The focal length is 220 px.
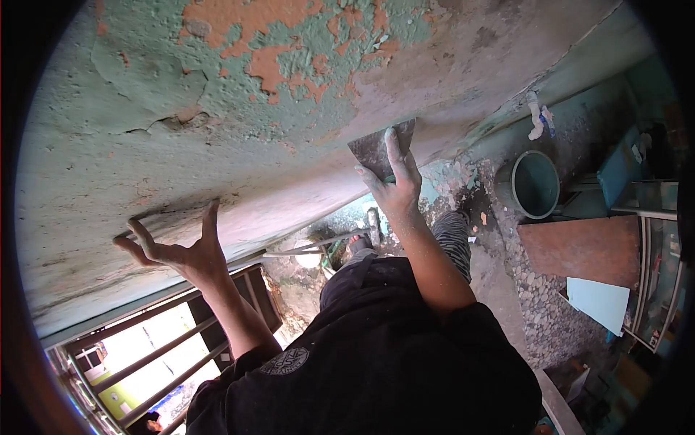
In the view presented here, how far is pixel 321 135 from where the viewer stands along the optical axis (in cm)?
20.4

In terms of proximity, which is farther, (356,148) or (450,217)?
(450,217)

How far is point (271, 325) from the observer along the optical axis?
171.3 centimetres

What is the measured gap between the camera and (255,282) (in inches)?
67.30

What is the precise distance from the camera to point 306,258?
1384 mm

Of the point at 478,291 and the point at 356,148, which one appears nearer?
the point at 356,148

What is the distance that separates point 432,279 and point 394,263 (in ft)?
0.54

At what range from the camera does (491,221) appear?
1.23 meters

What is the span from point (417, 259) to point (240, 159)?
30.0cm

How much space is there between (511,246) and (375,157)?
140.1 cm

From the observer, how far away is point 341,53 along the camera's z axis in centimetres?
10.0

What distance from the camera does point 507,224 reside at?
1.20 metres

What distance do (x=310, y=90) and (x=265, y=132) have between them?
0.157ft

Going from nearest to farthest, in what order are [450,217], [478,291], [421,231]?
1. [421,231]
2. [450,217]
3. [478,291]

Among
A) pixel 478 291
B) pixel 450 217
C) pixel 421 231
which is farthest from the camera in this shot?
pixel 478 291

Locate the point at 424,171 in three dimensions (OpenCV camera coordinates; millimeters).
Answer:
(405, -241, 1259)

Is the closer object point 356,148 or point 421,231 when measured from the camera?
point 356,148

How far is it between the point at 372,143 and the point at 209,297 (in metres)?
0.29

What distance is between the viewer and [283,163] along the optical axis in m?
0.23

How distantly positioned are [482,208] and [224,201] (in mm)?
1376

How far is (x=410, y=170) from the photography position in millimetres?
306

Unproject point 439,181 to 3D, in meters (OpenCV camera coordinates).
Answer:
(0.490, -0.181, 1.240)

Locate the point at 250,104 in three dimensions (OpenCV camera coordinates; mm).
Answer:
(-61, -62, 108)
